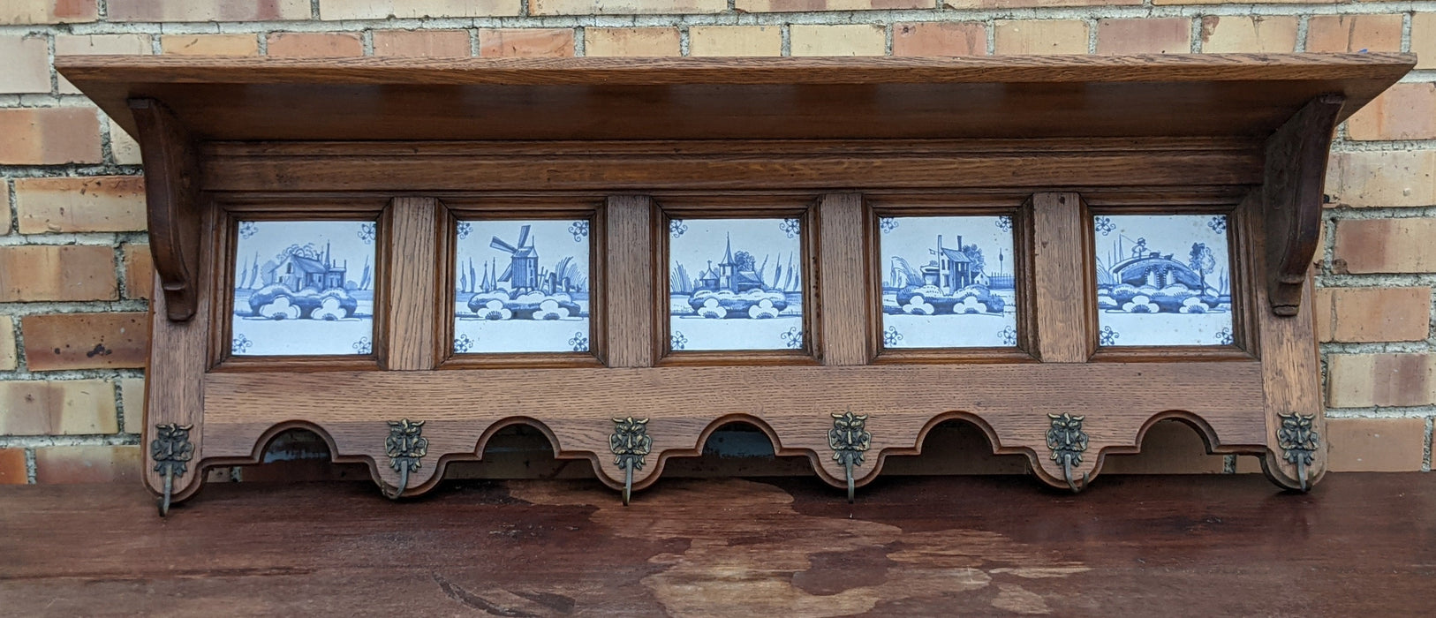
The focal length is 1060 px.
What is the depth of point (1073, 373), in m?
1.02
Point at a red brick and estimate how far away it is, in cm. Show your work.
Location: (80, 204)
Endpoints: (16, 204), (144, 204)
Apparent size = 144 - 16 = 128 px
Physical size ~ 13.3 cm
Depth = focal length * physical size / apparent size = 1060 * 13.3 / 128 = 110.1 cm
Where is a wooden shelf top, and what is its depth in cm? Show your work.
Location: (729, 94)
Endpoints: (86, 94), (1413, 64)
Apparent size = sqrt((1413 - 86)**2 + (94 - 64)**2) = 1327 px
Physical size ~ 116.0 cm
Depth = focal length * physical size / apparent size = 1060 * 116.0 / 1327 = 92.7 cm
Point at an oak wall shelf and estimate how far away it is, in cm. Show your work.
Location: (699, 314)
Endpoints: (157, 254), (1312, 244)
Apparent size = sqrt((1312 - 157)**2 + (254 - 244)**2) = 1155 px
Physical size ~ 111.7 cm
Depth = focal length * physical size / apparent size = 1060 * 111.7 / 1155 = 102.5 cm
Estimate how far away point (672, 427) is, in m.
1.01
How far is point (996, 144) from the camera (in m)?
1.04
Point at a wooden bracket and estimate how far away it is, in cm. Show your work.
Location: (1297, 198)
Endpoints: (1277, 312), (1314, 98)
Apparent size = sqrt((1314 - 1277)**2 + (312 - 98)**2) = 217 px
Physical size ~ 20.3 cm
Depth = focal length * physical size / apparent size = 1060 * 20.3 / 217 = 99.2 cm
